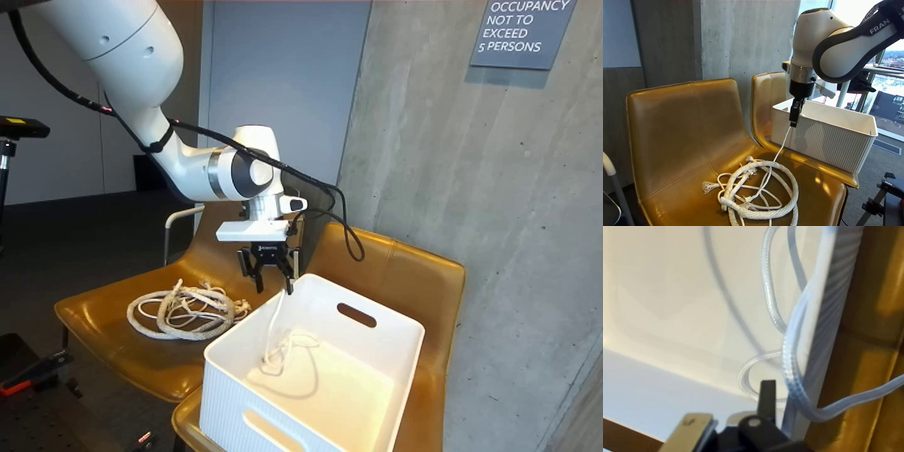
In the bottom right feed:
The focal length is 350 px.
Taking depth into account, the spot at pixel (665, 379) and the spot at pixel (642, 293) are 89 mm apart.
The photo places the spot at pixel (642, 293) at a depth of 360 mm.
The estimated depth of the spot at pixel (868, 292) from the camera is 278 mm.
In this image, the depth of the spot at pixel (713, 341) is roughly 348 mm.
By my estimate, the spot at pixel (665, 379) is 367 mm from the camera.
